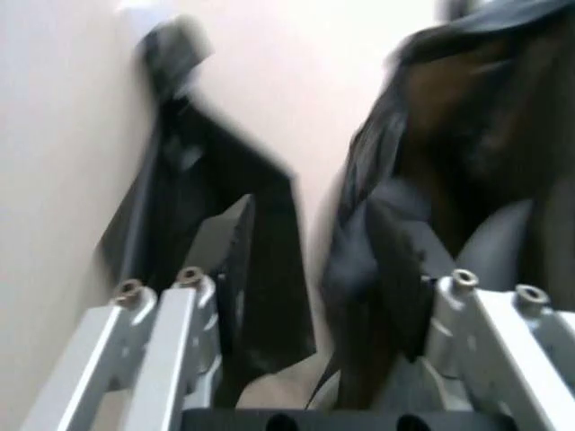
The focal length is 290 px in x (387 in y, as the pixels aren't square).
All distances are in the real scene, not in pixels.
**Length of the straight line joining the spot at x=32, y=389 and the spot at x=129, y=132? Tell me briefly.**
203 mm

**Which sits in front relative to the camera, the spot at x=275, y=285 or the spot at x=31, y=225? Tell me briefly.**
That would be the spot at x=31, y=225.

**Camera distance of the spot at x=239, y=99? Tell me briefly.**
458 mm from the camera.

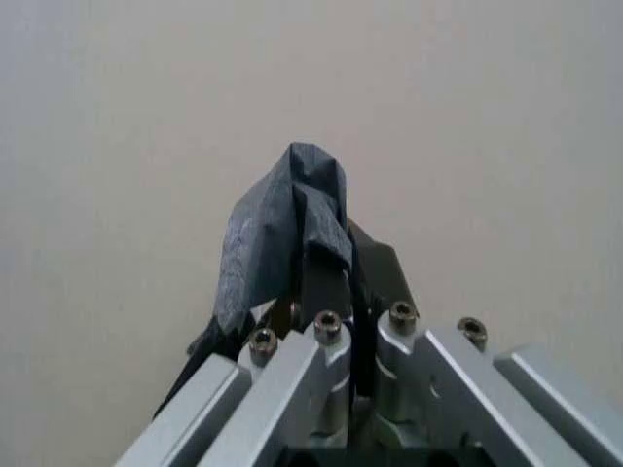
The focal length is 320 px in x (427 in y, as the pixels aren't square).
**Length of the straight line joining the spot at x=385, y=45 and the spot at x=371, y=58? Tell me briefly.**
19 mm

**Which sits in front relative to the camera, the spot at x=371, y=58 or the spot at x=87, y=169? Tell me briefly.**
That would be the spot at x=371, y=58.

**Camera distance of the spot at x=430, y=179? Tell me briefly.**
321 mm from the camera.

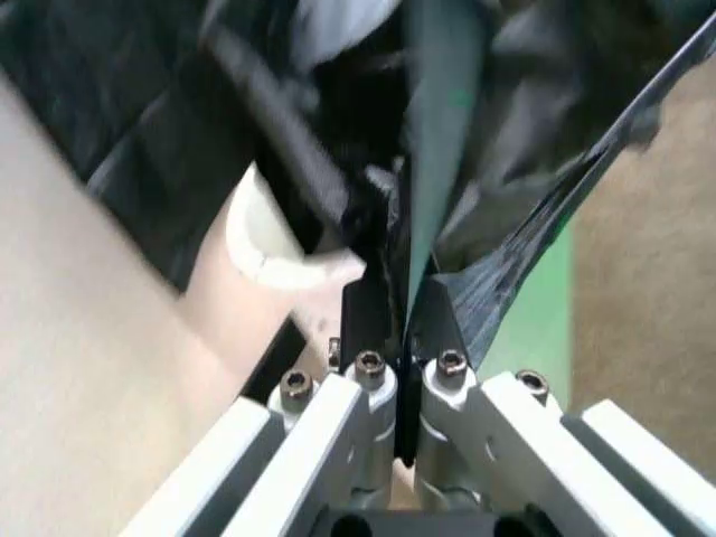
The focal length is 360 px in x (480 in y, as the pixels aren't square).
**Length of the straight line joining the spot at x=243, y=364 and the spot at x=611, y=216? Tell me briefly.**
503 mm

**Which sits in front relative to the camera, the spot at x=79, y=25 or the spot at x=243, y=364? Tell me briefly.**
That would be the spot at x=79, y=25.

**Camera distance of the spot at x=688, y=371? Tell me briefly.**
328 mm from the camera.

